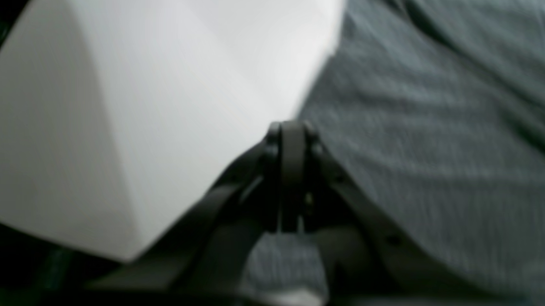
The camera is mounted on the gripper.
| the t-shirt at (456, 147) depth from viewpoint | 25 cm |
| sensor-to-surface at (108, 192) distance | 21 cm |
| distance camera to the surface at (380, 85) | 25 cm |
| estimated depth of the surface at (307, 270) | 22 cm |
